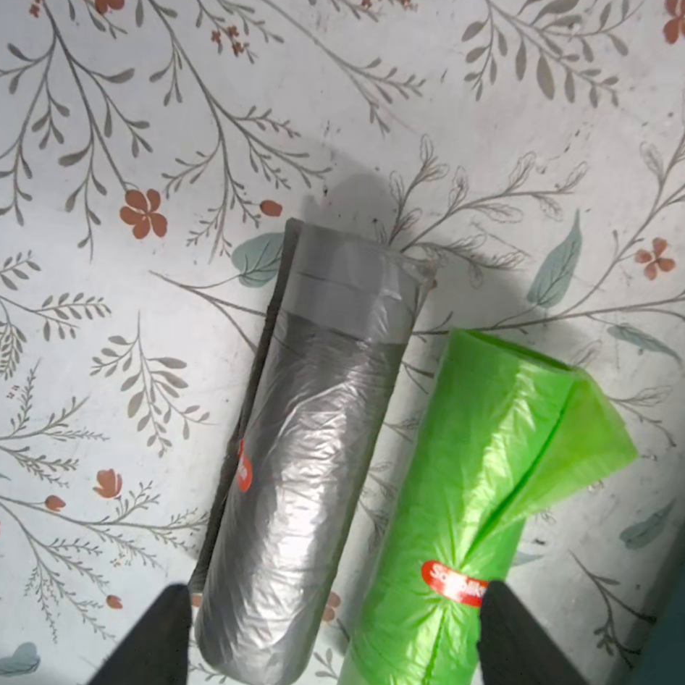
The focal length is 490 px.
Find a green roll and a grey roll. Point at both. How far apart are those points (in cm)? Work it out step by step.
Green roll: pixel (522, 434), depth ≈ 15.1 cm
Grey roll: pixel (358, 289), depth ≈ 15.0 cm
Gap across the image ≈ 6.6 cm
Depth gap = 15.1 - 15.0 = 0.1 cm
Straight-line distance = √(gap across the image² + depth gap²) = √(6.6² + 0.1²) = 6.6 cm
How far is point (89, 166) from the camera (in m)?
0.192
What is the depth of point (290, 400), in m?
0.157
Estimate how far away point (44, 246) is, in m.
0.196
